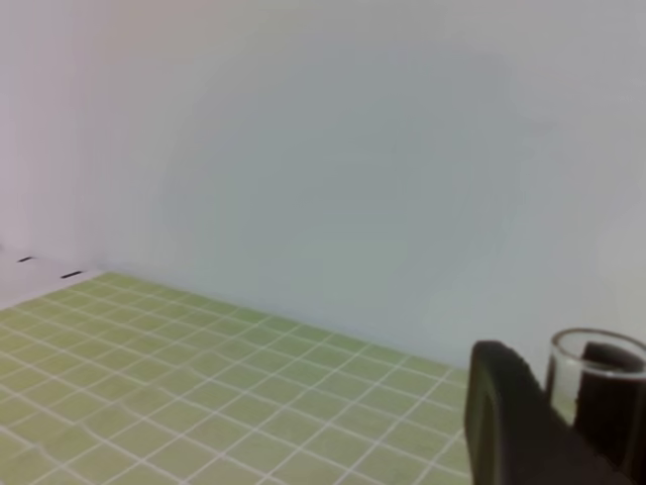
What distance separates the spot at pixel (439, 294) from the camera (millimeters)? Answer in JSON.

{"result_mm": 608}

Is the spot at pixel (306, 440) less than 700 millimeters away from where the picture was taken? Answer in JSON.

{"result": true}

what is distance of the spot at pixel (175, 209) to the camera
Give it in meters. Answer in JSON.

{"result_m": 0.808}

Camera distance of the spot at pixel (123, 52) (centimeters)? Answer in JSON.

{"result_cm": 77.8}

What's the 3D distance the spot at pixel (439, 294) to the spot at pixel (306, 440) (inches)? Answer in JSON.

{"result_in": 8.0}

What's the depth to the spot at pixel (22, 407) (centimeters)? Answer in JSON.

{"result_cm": 56.6}

